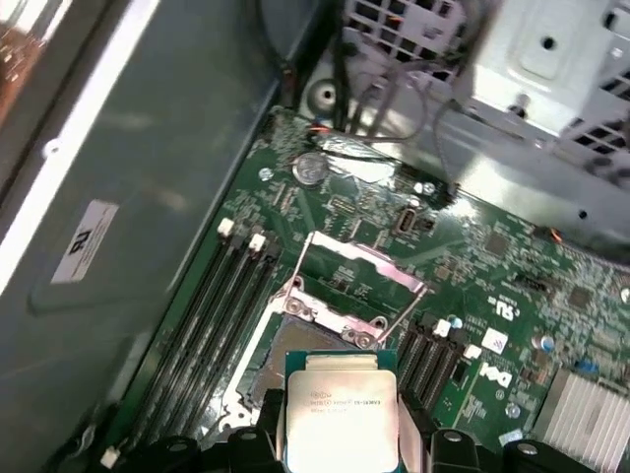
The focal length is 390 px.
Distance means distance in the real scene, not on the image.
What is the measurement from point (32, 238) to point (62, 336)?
0.238ft

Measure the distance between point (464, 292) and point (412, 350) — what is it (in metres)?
0.047

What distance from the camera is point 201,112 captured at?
0.550 ft

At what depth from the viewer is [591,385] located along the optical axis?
0.221m

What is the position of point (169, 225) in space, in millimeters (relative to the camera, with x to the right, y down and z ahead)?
(-71, -8, 191)

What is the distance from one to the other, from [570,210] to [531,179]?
0.032m

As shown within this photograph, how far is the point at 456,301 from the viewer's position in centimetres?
23.5

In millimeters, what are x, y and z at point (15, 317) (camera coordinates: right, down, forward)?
(-89, 23, 115)

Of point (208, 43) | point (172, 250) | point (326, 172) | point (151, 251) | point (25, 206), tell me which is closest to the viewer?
point (25, 206)

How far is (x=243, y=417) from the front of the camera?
226 millimetres

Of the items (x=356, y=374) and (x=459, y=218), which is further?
(x=459, y=218)

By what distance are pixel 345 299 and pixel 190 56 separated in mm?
153

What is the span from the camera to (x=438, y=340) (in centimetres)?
22.3

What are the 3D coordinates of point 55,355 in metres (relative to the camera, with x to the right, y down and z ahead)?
(-0.099, 0.043, 0.148)

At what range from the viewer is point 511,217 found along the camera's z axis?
0.783ft

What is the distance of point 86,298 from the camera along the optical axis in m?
0.148

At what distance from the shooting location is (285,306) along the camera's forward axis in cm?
22.9

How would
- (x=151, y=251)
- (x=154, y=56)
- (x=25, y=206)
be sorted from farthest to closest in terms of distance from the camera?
1. (x=151, y=251)
2. (x=154, y=56)
3. (x=25, y=206)

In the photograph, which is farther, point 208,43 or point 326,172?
point 326,172

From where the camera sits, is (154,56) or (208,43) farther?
(208,43)

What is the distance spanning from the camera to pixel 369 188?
0.241 metres

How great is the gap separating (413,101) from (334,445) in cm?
21.3

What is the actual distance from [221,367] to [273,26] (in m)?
0.190
